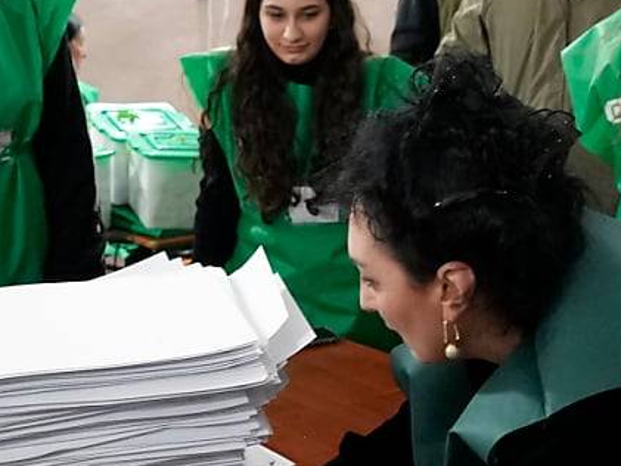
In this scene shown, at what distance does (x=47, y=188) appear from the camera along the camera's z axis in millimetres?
1948

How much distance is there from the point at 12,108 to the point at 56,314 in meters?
0.82

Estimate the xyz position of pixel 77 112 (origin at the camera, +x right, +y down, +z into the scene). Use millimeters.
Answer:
(-372, -191, 1959)

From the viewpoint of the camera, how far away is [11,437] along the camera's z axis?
0.95 metres

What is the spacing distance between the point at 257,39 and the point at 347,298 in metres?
0.51

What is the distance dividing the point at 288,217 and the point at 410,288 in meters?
1.16

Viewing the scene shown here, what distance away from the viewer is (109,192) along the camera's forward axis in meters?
3.39

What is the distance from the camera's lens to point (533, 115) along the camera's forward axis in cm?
104

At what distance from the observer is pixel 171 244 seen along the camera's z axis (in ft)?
10.8

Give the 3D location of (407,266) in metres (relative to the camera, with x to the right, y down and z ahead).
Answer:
(0.08, 0.03, 1.02)

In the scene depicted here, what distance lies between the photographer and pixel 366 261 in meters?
1.05

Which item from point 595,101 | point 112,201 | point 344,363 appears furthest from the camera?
point 112,201

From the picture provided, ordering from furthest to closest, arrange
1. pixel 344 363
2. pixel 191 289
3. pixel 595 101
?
pixel 595 101 > pixel 344 363 > pixel 191 289

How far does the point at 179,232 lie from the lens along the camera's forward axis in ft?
10.9

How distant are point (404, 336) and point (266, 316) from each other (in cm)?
13

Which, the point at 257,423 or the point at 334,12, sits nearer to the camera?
the point at 257,423

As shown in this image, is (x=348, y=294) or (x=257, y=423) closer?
(x=257, y=423)

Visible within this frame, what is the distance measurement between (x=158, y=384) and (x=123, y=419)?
0.04 metres

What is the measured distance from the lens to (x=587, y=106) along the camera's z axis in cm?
201

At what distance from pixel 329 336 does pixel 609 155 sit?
568mm

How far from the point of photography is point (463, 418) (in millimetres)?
949

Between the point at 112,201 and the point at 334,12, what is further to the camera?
the point at 112,201

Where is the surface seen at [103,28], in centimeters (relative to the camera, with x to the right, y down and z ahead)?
(-71, -70, 425)
